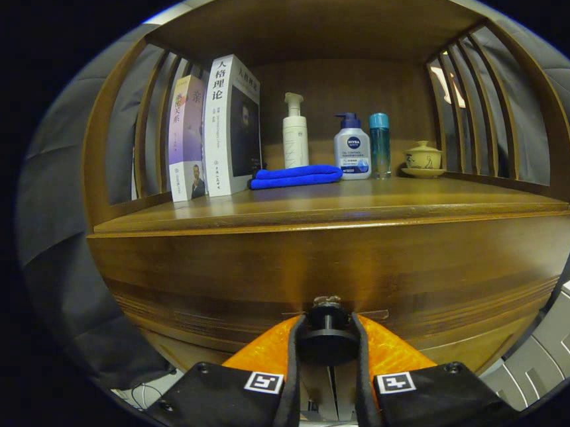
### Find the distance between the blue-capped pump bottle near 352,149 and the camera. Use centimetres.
33.2 centimetres.

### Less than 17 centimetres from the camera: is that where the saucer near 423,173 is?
No.

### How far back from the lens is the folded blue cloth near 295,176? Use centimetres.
31.2 centimetres.

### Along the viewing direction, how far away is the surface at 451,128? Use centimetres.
32.8 centimetres.

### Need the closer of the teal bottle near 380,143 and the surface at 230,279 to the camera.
The surface at 230,279.

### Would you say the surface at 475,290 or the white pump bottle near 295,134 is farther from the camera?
The white pump bottle near 295,134.

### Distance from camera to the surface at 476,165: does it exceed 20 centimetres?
Yes.

